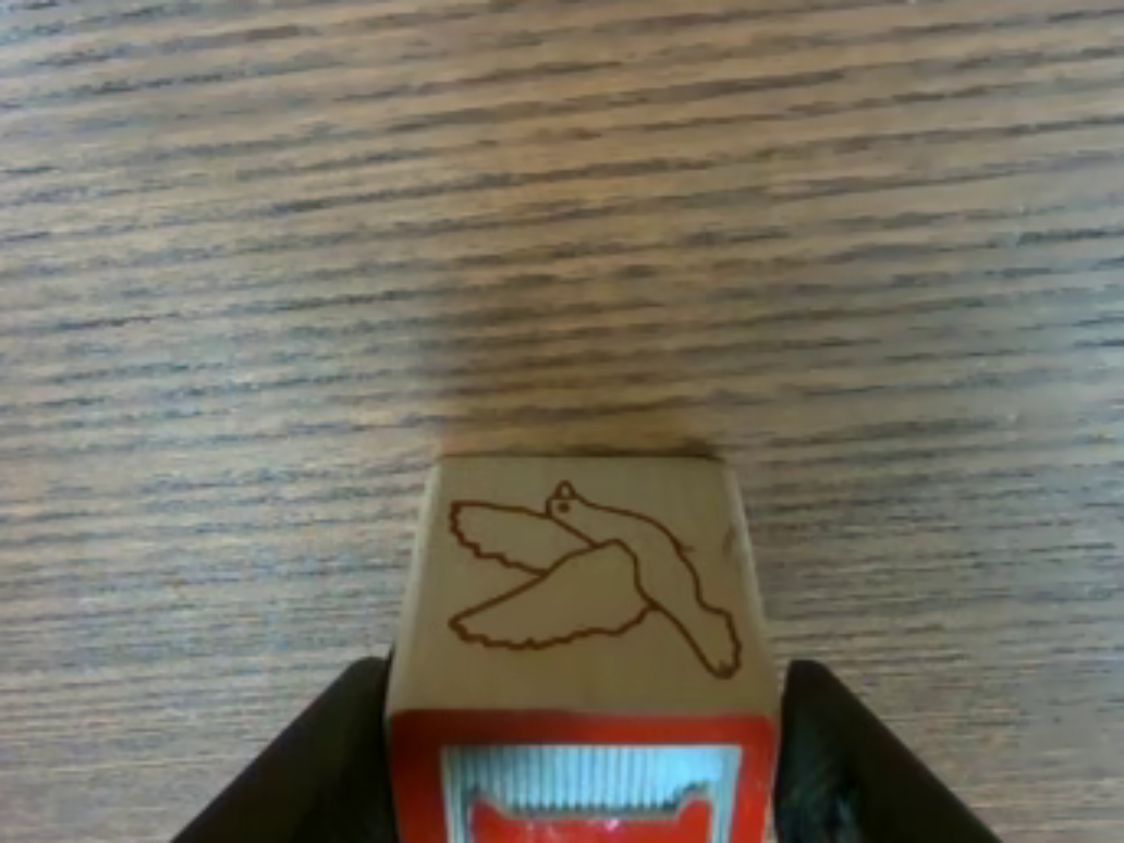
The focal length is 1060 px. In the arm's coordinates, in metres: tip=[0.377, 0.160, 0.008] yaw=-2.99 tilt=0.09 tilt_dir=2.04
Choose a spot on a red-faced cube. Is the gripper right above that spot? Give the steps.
Red-faced cube: pixel (576, 593)
Where the gripper would land: (589, 709)
Error right in the image ≈ -0.001 m
Error up in the image ≈ 0.014 m
Image right, in the arm's axes = (cos(yaw), sin(yaw)) = (cos(-2.99), sin(-2.99)) = (-0.989, -0.151)
Image up, in the arm's axes = (-sin(yaw), cos(yaw)) = (0.151, -0.989)
Move = error right * image right + error up * image up = -0.001 * (-0.989, -0.151) + 0.014 * (0.151, -0.989) = (0.003, -0.014) m
Target = tip + move = (0.377, 0.160) + (0.003, -0.014) = (0.380, 0.146) m
Distance to move = sqrt(0.003^2 + (-0.014)^2) = 0.014 m
Lined up (within 0.02 m)? 0.014 < 0.02, so yes
